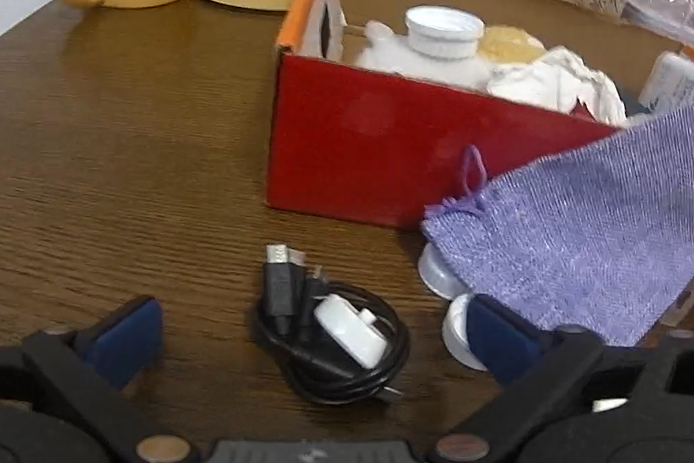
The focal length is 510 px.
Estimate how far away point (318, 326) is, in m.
0.146
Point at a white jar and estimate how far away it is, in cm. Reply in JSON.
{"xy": [431, 46], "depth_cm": 25.0}
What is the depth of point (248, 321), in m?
0.168
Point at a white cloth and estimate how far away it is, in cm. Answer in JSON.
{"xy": [564, 83], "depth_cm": 24.1}
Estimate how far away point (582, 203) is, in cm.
18.6
